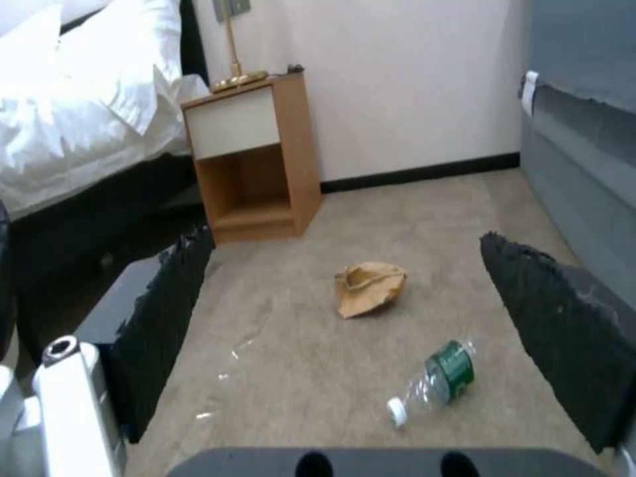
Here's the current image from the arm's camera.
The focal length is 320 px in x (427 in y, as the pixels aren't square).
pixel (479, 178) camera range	1.28 m.
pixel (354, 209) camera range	1.32 m.
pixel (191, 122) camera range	1.20 m.
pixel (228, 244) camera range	1.32 m.
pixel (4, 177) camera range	0.71 m.
